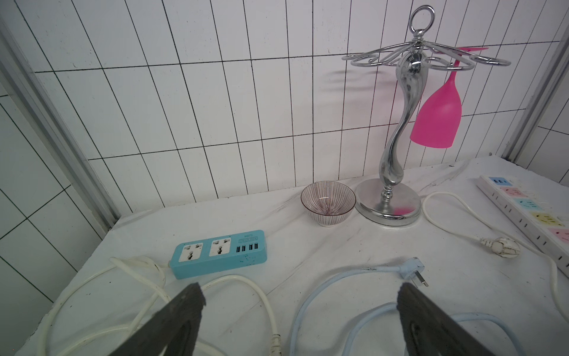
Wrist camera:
Input: Fingertips to the plug @ (414, 268): how far? [m] Reply in plain English.
Output: Something like 0.313 m.
